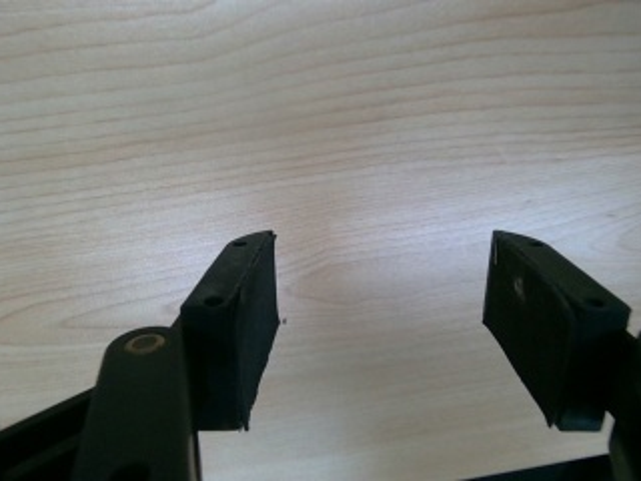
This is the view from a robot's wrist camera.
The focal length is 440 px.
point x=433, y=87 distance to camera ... 0.19 meters
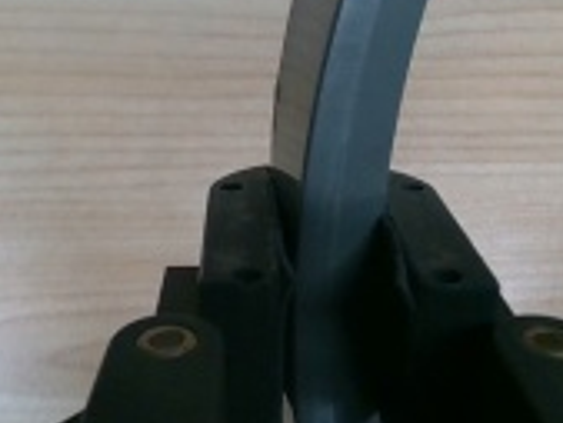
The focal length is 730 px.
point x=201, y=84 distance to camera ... 0.20 meters
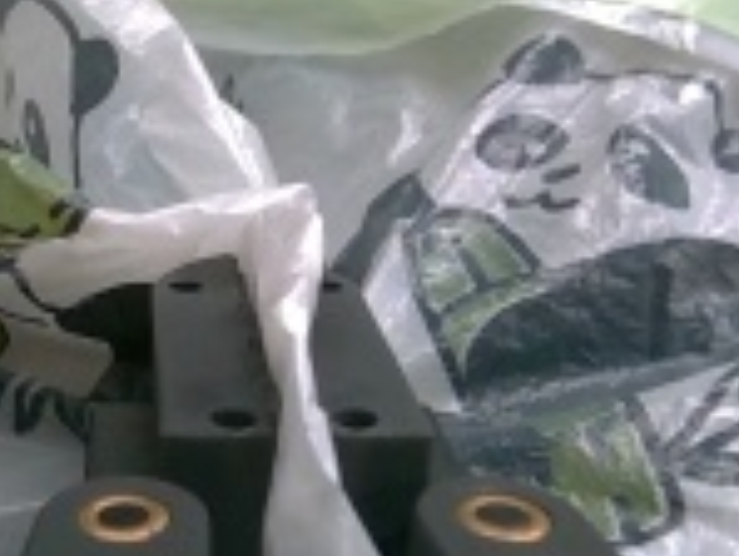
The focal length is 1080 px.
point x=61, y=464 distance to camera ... 0.13 meters
